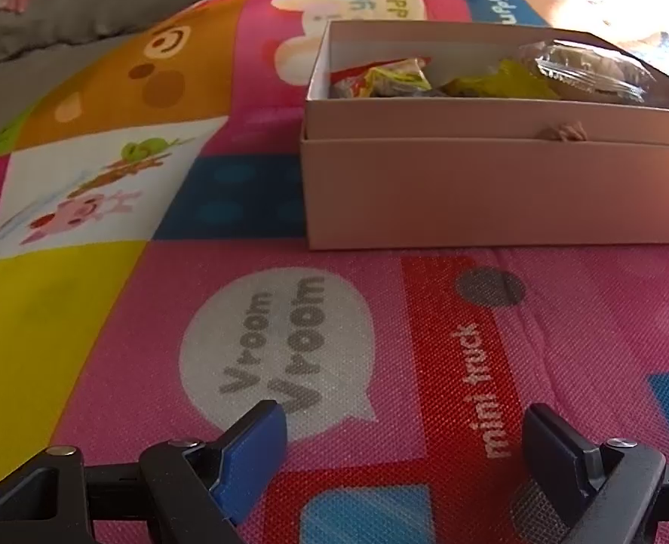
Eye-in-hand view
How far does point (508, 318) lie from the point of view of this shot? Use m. About 0.204 metres from the camera.
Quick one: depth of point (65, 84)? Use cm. Point (65, 84) sits about 47.2 centimetres away.
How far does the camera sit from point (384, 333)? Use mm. Roughly 202 millimetres from the viewpoint.
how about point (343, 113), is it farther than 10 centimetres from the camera Yep
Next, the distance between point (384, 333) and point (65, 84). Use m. My estimate is 0.434 metres.
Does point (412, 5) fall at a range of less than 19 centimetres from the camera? Nope
